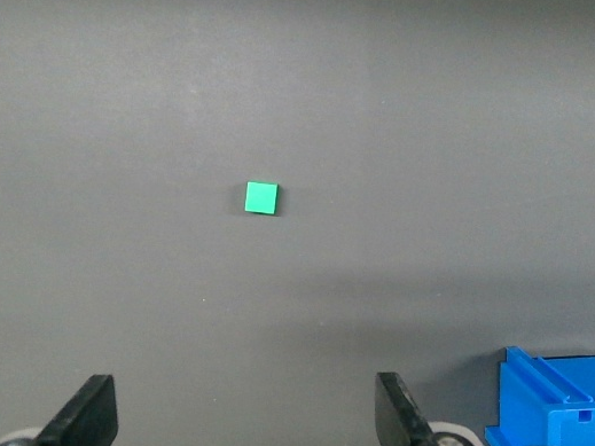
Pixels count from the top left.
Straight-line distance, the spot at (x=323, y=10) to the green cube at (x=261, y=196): 0.24 meters.
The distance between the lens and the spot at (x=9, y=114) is 0.55 meters.
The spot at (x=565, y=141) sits 0.57 meters from the camera.
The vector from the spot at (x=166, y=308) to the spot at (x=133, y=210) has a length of 0.14 meters.
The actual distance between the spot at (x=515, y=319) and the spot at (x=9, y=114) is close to 0.71 meters.
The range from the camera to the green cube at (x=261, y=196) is 0.55 meters.
